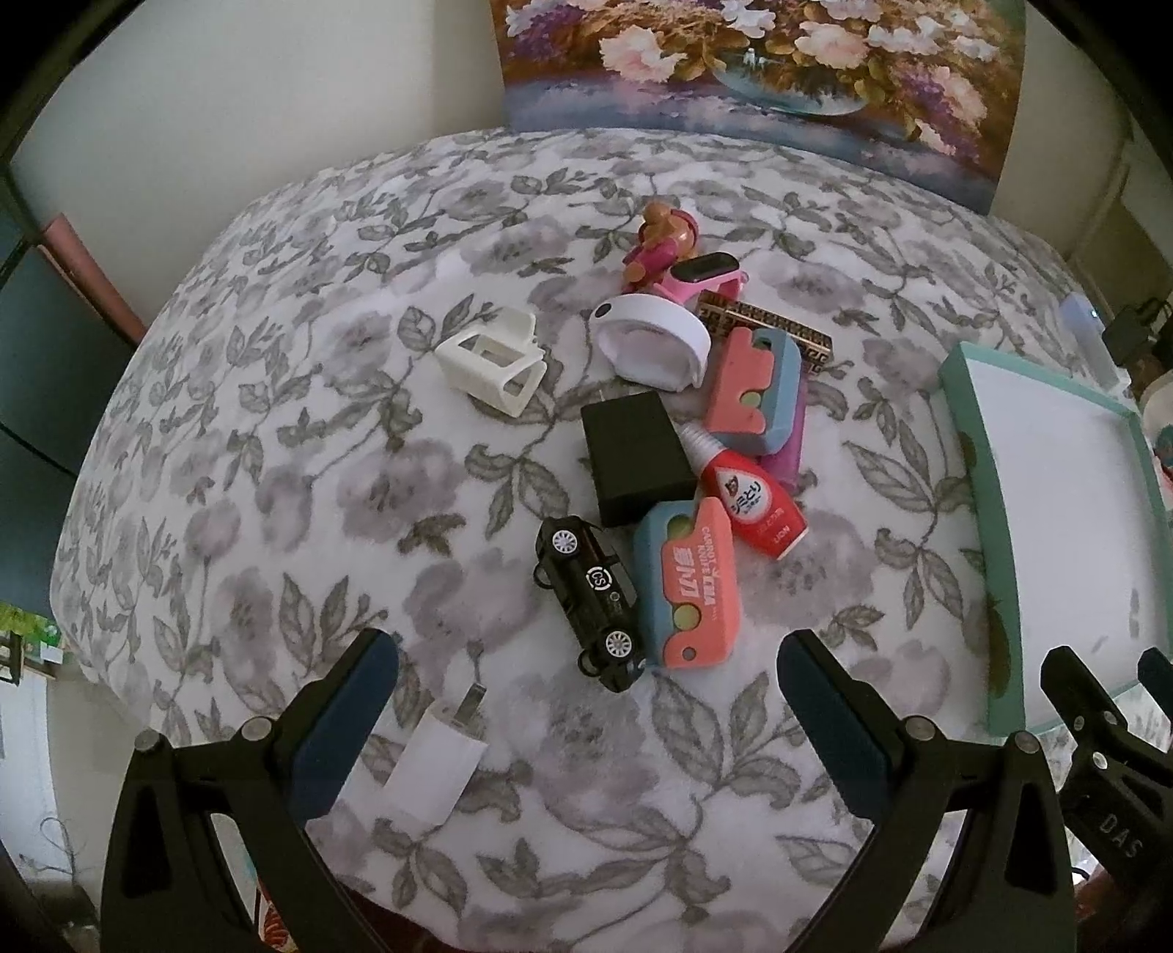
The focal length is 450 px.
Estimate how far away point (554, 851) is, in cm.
15.7
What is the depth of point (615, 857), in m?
0.154
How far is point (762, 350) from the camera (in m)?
0.214
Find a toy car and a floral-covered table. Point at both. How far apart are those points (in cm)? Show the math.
Toy car: pixel (593, 601), depth ≈ 17.0 cm
Floral-covered table: pixel (292, 439), depth ≈ 25.4 cm
Gap in the image plane ≈ 21.3 cm
Depth gap = 25.4 - 17.0 = 8.4 cm
Straight-line distance = sqrt(gap in the image plane^2 + depth gap^2) = sqrt(21.3^2 + 8.4^2) = 22.9 cm
